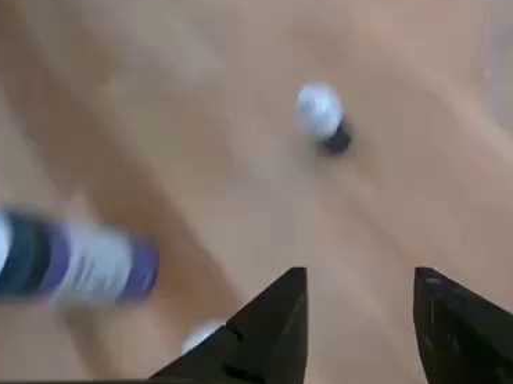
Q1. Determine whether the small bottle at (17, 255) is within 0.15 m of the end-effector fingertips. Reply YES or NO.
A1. YES

